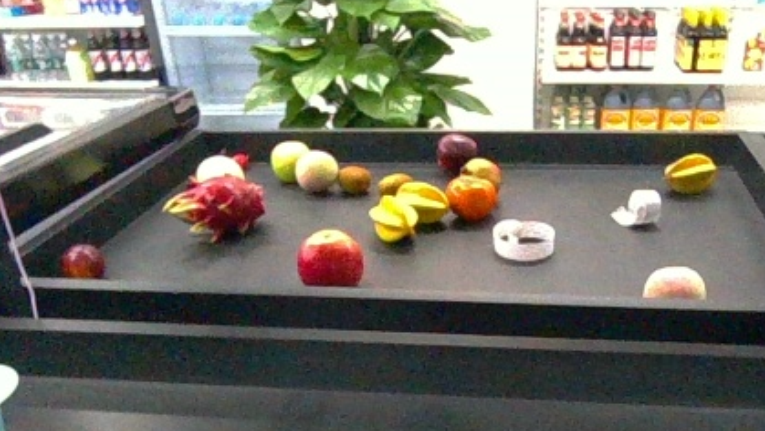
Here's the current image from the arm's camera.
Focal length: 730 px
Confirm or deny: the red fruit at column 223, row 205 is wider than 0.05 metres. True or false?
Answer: true
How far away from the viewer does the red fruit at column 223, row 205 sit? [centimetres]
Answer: 121.4 centimetres
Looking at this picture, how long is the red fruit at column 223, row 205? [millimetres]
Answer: 140 millimetres
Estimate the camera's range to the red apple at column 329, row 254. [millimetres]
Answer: 1037 millimetres
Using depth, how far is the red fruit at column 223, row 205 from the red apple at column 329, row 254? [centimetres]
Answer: 29.4 centimetres
